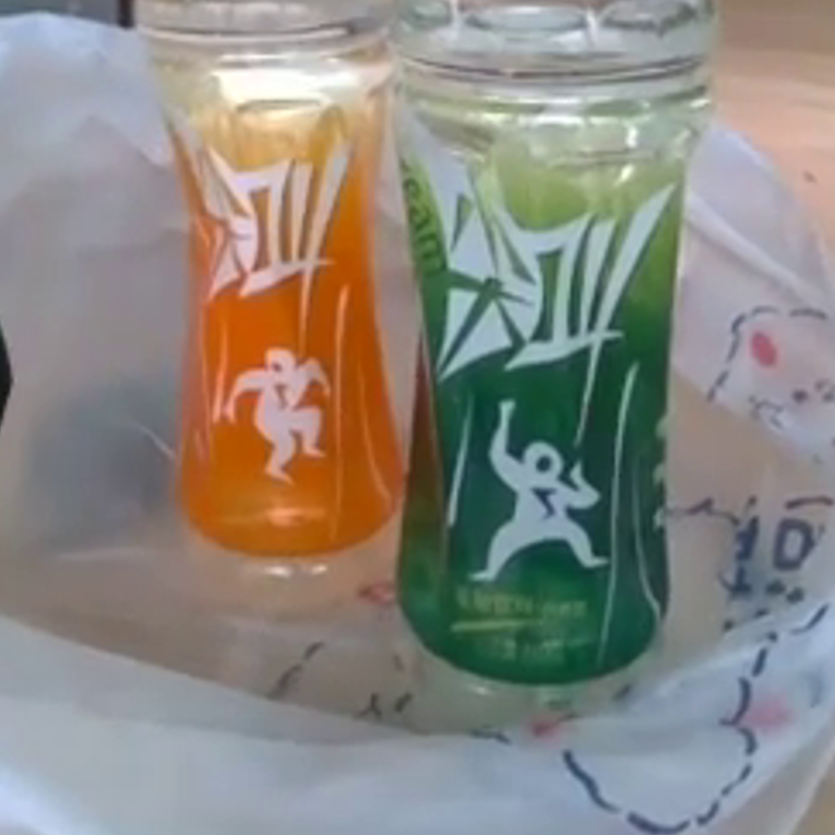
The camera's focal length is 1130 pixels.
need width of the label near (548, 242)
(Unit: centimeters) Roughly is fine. 6 cm
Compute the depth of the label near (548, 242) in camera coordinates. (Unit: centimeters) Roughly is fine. 23 cm
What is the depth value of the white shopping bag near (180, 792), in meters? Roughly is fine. 0.22 m
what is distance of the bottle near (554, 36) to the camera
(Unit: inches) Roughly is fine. 8 in
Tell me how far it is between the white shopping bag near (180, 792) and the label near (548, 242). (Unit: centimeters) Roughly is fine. 13 cm
